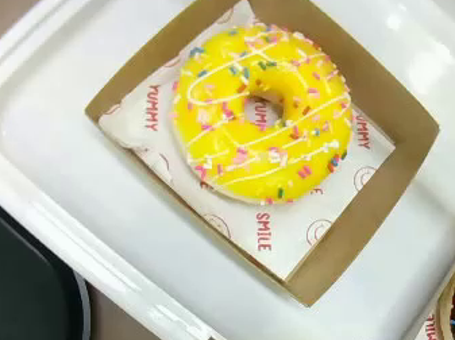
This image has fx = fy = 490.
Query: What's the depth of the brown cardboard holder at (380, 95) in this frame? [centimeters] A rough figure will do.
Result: 27
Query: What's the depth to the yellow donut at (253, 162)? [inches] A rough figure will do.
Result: 9
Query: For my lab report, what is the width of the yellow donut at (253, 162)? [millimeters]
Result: 90
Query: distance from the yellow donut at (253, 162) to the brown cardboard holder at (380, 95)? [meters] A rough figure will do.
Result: 0.09
